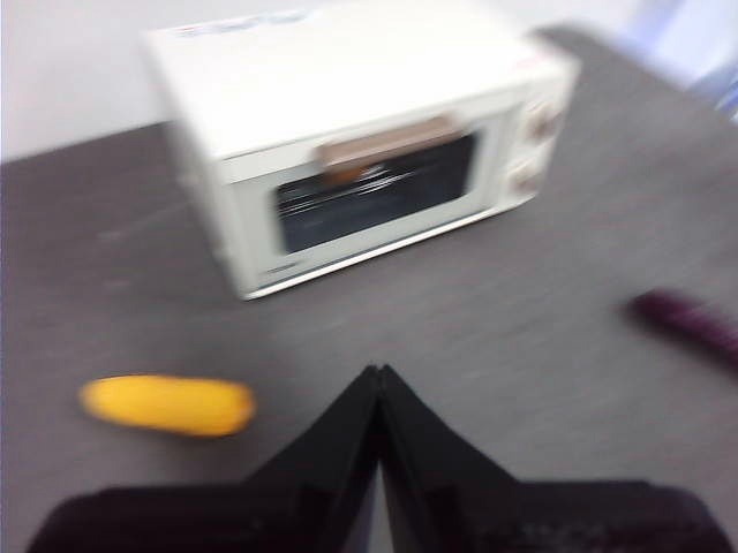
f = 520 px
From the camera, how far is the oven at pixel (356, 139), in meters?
0.427 meters.

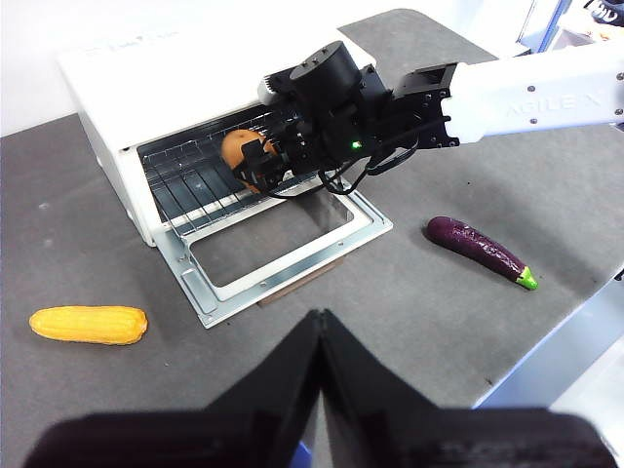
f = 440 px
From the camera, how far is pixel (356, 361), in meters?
0.095 meters.

